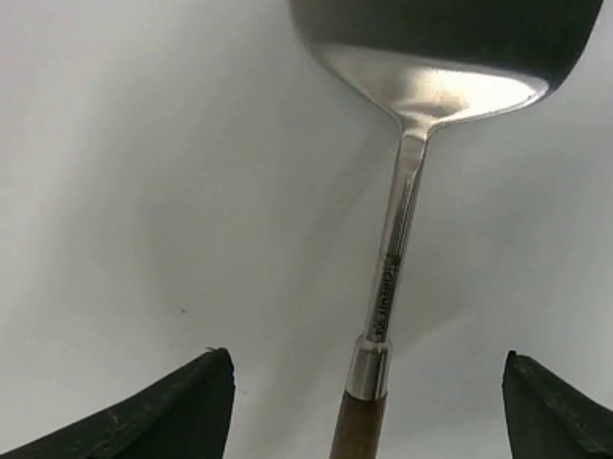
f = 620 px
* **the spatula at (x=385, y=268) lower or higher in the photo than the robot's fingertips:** Higher.
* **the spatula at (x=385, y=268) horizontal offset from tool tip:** Right by 0.5cm.
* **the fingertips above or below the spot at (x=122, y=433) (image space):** Above.
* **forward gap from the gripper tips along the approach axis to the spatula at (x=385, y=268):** 2.5cm.
